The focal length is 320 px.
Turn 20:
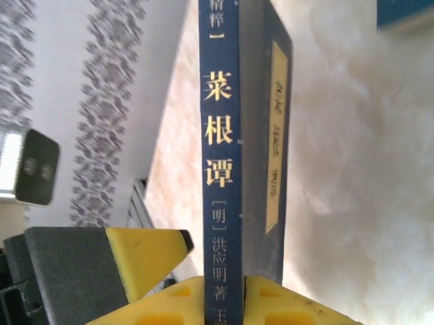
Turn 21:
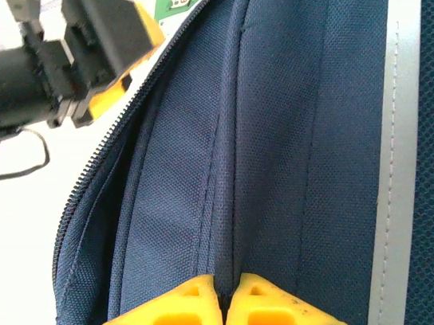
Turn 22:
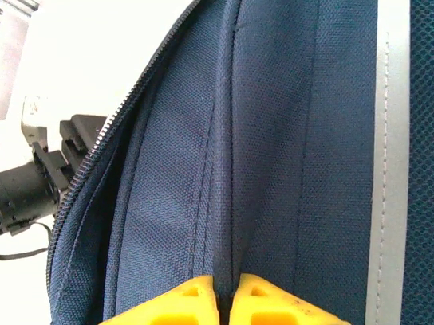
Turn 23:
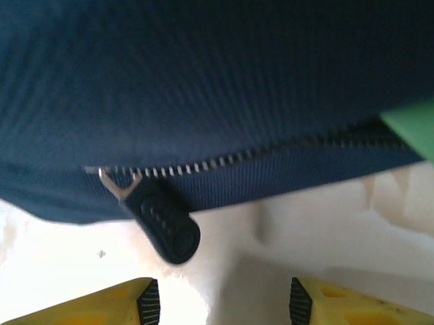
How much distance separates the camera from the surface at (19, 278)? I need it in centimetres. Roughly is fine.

15 cm.

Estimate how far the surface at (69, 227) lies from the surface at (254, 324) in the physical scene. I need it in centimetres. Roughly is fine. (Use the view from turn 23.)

10 cm.

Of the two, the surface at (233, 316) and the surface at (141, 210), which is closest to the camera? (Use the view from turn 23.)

The surface at (141, 210).

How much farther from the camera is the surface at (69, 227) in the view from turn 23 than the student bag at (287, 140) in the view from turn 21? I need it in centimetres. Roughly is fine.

4 cm.

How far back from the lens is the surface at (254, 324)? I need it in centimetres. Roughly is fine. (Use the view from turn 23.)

10 cm.

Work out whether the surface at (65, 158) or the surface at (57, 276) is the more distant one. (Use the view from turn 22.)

The surface at (65, 158).

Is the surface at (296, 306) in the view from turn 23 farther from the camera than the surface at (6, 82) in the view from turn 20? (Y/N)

N.

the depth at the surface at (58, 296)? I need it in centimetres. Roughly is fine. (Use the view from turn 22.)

11 cm.

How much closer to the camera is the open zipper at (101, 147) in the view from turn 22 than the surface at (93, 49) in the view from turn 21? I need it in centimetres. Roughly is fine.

11 cm.

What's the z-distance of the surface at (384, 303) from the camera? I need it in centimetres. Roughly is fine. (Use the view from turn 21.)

10 cm.

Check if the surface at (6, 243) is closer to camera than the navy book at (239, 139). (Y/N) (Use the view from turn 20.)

N.

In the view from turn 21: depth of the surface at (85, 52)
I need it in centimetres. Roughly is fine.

22 cm.

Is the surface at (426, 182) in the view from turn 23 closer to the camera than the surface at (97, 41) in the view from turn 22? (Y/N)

Y.

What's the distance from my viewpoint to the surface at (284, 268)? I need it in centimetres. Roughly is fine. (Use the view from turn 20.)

24 cm.

